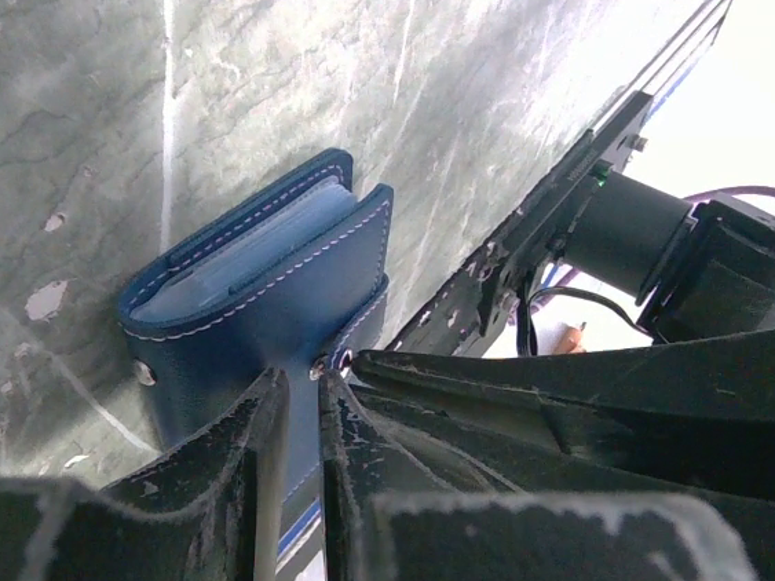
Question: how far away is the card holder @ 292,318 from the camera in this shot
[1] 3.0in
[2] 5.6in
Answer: 2

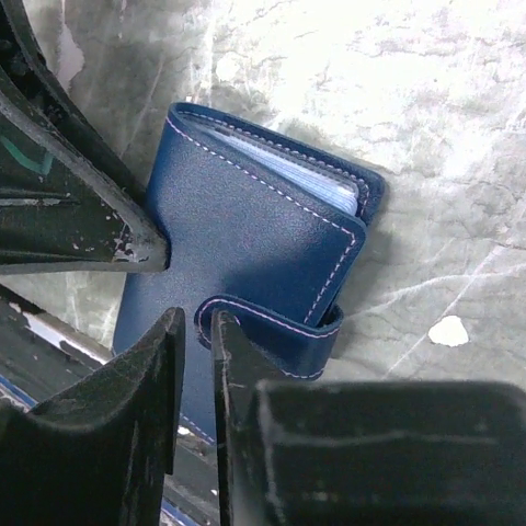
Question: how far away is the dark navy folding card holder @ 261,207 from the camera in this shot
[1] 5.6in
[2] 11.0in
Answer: 1

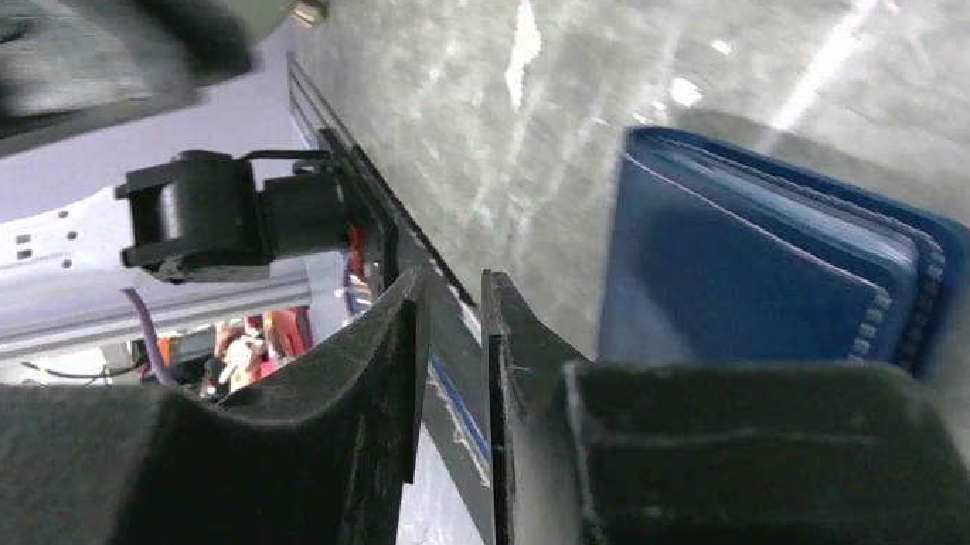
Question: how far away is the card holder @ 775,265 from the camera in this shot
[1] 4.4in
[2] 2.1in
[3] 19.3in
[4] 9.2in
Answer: 1

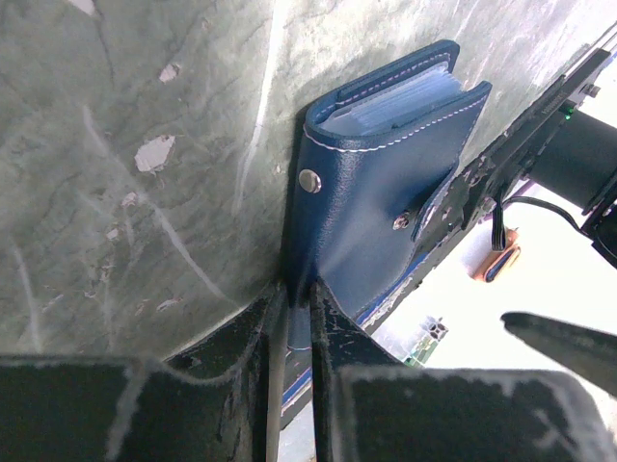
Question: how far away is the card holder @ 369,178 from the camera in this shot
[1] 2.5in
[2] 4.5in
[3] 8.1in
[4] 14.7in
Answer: 2

